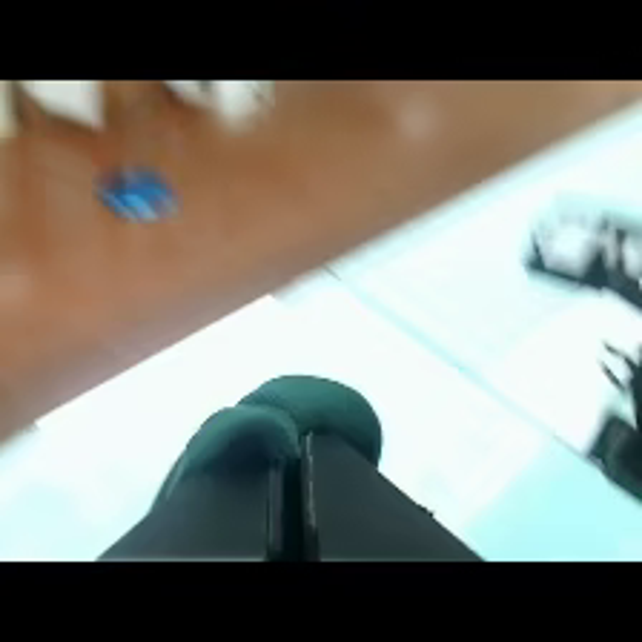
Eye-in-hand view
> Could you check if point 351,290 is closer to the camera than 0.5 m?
nope
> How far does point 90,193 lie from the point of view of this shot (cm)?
It's roughly 100.8 cm from the lens.
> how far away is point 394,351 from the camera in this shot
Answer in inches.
About 33.2 in.
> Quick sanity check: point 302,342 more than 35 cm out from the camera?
yep
